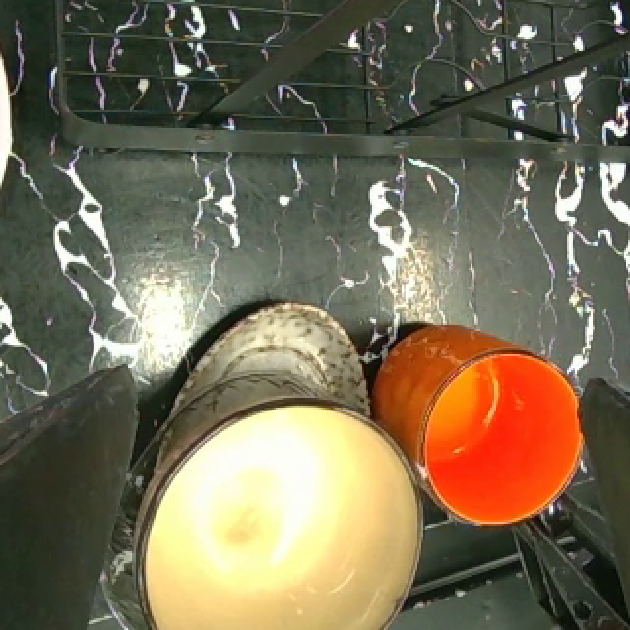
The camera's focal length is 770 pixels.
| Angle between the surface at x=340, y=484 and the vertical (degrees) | 34 |
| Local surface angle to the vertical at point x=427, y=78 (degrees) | 89 |
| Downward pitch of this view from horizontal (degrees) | 69 |
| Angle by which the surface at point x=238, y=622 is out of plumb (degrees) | 27 |
